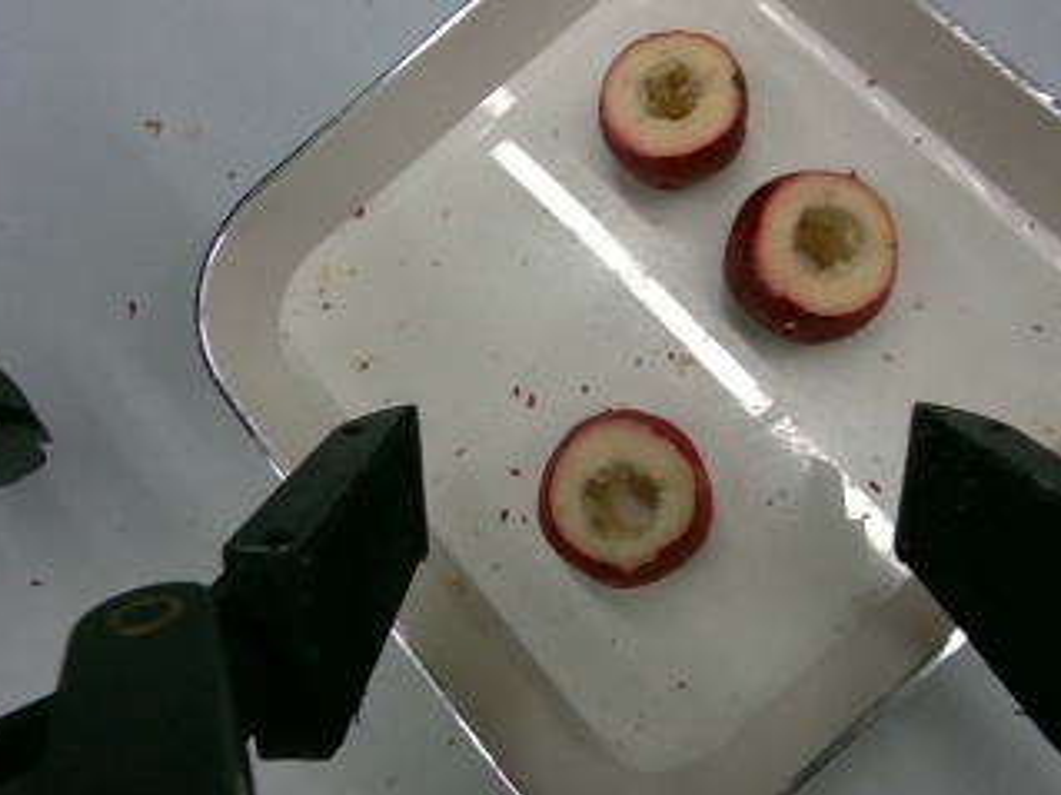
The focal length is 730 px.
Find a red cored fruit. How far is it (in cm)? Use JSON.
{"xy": [626, 483], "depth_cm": 12.6}
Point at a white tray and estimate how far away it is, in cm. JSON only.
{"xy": [454, 274], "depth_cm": 15.6}
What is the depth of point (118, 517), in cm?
15.9
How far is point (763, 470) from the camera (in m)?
0.14
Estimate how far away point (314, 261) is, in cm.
16.2
